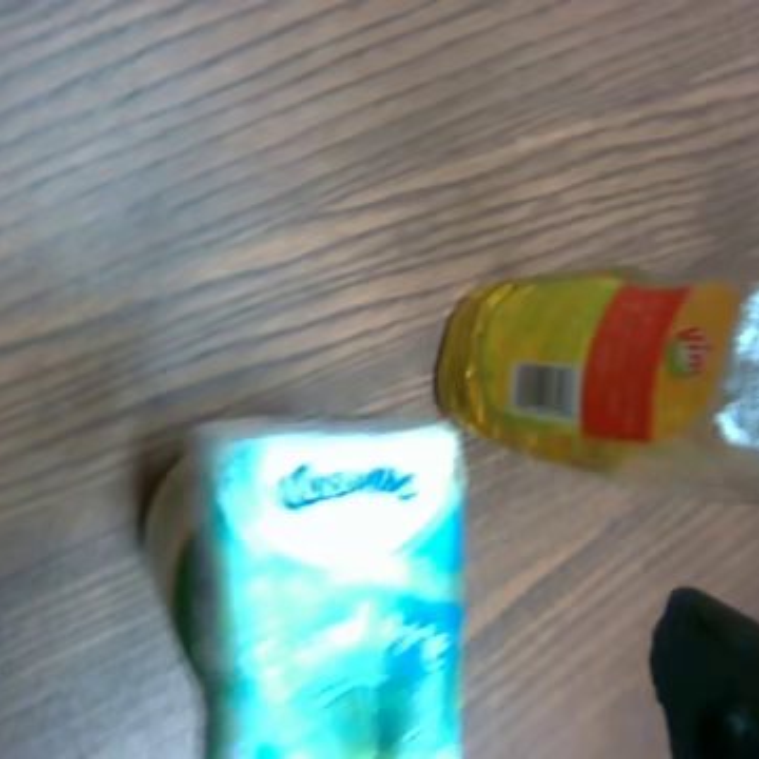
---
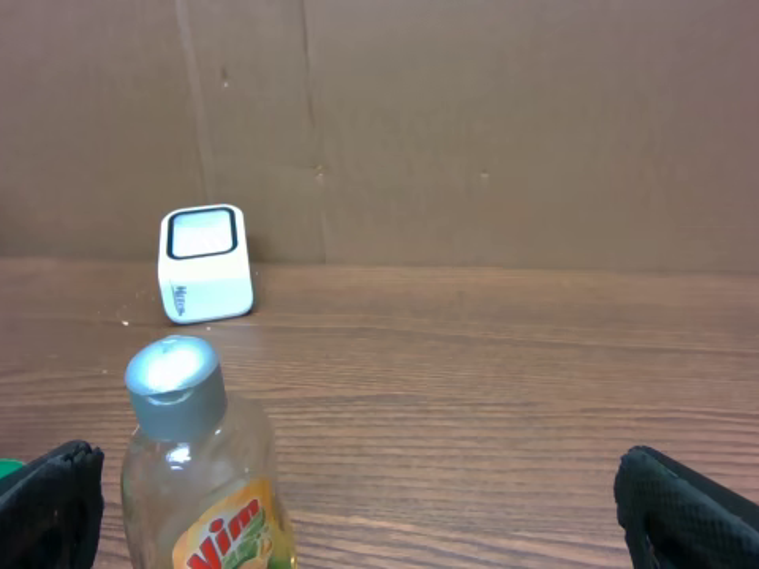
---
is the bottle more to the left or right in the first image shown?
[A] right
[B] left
[A]

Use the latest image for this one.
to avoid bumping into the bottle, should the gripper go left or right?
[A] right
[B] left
[A]

